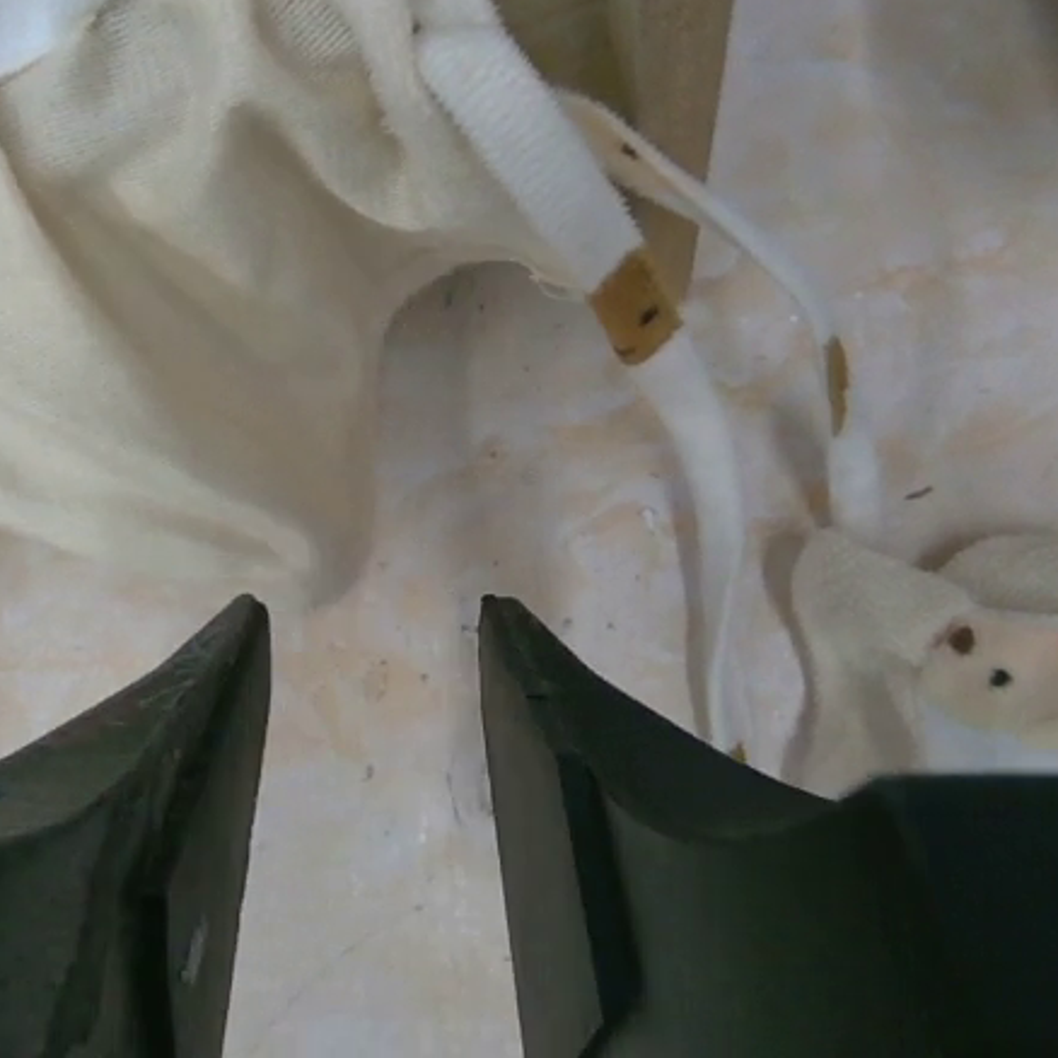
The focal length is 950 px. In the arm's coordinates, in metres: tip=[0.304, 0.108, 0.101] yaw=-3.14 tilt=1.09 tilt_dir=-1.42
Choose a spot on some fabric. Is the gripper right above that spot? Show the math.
Fabric: pixel (1022, 658)
Spot straight below the gripper: (480, 637)
Gap right in the picture ~ 0.104 m
Gap up in the picture ~ -0.006 m
Picture right, in the arm's axes = (cos(yaw), sin(yaw)) = (cos(-3.14), sin(-3.14)) = (-1.000, -0.002)
Picture up, in the arm's axes = (-sin(yaw), cos(yaw)) = (0.002, -1.000)
Move = gap right * picture right + gap up * picture up = 0.104 * (-1.000, -0.002) + (-0.006) * (0.002, -1.000) = (-0.104, 0.006) m
Target = tip + move = (0.304, 0.108) + (-0.104, 0.006) = (0.200, 0.114) m
Distance to move = sqrt((-0.104)**2 + 0.006**2) = 0.104 m
Lined up (within 0.02 m)? 0.104 >= 0.02, so no
